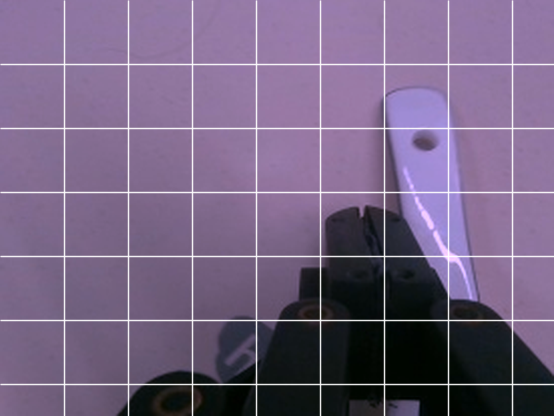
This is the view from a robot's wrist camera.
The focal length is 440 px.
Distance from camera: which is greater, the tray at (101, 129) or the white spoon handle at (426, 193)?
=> the tray
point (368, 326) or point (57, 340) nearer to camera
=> point (368, 326)
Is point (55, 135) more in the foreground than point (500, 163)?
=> no
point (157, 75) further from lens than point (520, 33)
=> yes
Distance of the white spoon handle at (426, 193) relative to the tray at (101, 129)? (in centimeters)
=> roughly 9.9 cm
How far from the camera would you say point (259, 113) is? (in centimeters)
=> roughly 13.0 cm
